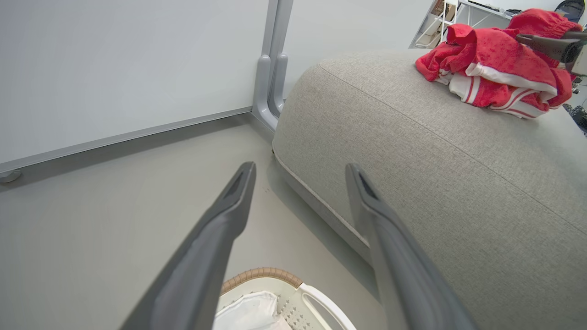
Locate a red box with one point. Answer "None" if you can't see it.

None

The pale wall located at (115, 60) is it farther from camera than the point at (394, 252)? (Y/N)
Answer "None" if you can't see it.

Y

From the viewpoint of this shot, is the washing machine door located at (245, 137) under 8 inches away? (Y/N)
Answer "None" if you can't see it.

None

What's the depth of the point at (328, 233) in this frame (inches)?

20.5 inches

